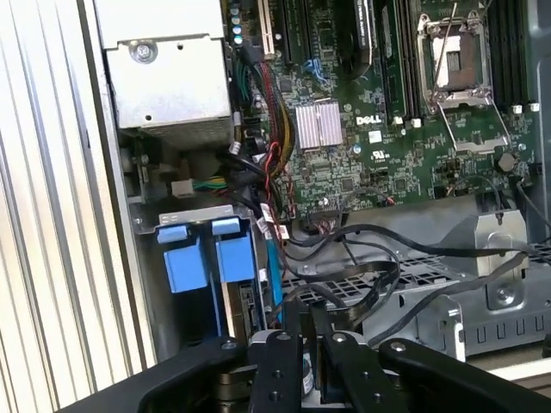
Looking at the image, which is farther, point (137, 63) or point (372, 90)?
point (372, 90)

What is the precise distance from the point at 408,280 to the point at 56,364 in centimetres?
35.3

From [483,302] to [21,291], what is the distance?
435mm

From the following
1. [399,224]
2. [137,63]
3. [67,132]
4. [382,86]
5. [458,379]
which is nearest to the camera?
[458,379]

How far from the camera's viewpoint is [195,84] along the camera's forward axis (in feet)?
0.63

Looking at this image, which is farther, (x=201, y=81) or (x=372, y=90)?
(x=372, y=90)

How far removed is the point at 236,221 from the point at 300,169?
0.16m

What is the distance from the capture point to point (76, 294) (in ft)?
1.11

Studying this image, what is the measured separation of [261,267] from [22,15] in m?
0.33

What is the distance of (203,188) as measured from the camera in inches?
10.74

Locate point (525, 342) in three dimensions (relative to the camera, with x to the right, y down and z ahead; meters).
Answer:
(0.228, 0.119, 0.307)

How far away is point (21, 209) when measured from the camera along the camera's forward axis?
0.33m

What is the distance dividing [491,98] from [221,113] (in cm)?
32.4

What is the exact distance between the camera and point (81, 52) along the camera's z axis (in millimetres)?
330

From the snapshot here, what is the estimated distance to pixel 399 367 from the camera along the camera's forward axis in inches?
4.01

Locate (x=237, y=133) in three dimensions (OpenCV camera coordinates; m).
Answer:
(-0.037, -0.077, 0.338)

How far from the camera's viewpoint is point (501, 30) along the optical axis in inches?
14.42

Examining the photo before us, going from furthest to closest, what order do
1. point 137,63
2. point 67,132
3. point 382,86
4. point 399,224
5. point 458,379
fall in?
point 399,224
point 382,86
point 67,132
point 137,63
point 458,379

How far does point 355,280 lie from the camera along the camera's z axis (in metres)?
0.33

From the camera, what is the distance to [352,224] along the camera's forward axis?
376 mm

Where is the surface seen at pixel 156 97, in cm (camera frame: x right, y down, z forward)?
(-6.6, -6.3, 18.8)

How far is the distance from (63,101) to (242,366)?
33.7 centimetres

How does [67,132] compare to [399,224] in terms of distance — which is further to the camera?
[399,224]
